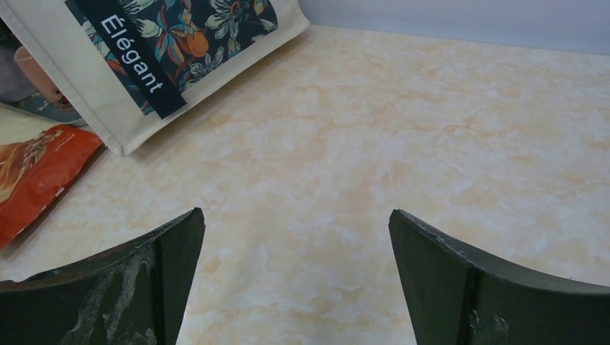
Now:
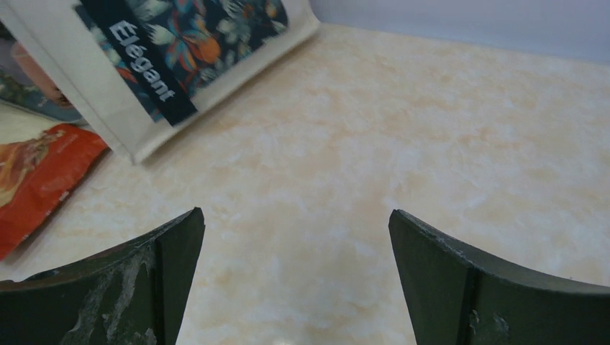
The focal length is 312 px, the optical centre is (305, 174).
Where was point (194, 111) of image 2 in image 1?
[184, 104]
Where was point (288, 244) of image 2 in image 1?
[276, 232]
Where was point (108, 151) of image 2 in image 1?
[104, 148]
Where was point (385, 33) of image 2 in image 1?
[373, 32]
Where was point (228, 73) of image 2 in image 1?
[218, 69]
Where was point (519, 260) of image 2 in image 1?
[504, 243]
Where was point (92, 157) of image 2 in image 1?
[87, 154]
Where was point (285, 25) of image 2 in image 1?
[274, 24]
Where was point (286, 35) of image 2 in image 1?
[275, 33]
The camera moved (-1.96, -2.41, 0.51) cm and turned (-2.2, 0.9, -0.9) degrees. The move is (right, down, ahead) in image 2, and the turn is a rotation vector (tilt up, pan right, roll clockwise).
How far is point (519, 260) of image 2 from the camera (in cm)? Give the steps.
Same point in image 1: (504, 243)
Lens distortion: small
Without the rotation = (504, 243) rotated by (2.2, -0.9, 0.9) degrees = (495, 233)
Shift in y = 233 - 260 = -27 px
Pixels from centre = 233 - 174 = 59 px
Depth = (focal length * move down - pixels from centre * move ahead) / shift = (312 * (-2.41) - 59 * 0.51) / (-27) = (-751.92 - 30.09) / (-27) = -782.01 / (-27) = 29.0 cm
